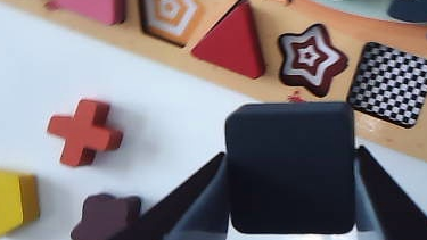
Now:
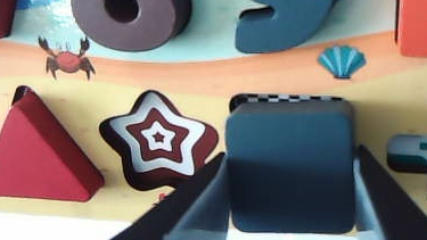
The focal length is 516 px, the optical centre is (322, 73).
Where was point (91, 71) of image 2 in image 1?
[291, 1]
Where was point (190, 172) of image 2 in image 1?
[318, 83]
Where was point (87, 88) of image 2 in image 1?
[282, 11]
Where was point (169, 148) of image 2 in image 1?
[311, 64]
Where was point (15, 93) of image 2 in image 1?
[237, 1]
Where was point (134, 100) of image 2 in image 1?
[307, 27]
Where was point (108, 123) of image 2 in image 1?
[284, 36]
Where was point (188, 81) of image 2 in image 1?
[346, 24]
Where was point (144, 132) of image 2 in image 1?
[300, 50]
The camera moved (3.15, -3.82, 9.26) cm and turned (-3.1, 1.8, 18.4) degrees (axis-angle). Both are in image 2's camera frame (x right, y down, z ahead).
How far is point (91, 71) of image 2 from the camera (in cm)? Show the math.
Same point in image 1: (291, 1)
Lens distortion: small
Corrected for the turn = (291, 1) rotated by (3.1, -1.8, -18.4) degrees = (249, -11)
Shift in x = 249 - 91 = 158 px
Pixels from centre = 249 - 322 = -73 px
Depth = (focal length * move right - pixels from centre * move ahead) / shift = (516 * 3.15 - (-73) * 9.26) / 158 = (1625.4 - (-675.98)) / 158 = 2301.38 / 158 = 14.6 cm
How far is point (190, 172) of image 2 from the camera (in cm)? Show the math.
Same point in image 1: (318, 83)
Lens distortion: small
Corrected for the turn = (318, 83) rotated by (3.1, -1.8, -18.4) degrees = (301, 59)
Shift in y = 59 - 172 = -113 px
Pixels from centre = 59 - 73 = -14 px
Depth = (focal length * move down - pixels from centre * move ahead) / shift = (516 * (-3.82) - (-14) * 9.26) / (-113) = (-1971.12 - (-129.64)) / (-113) = -1841.48 / (-113) = 16.3 cm
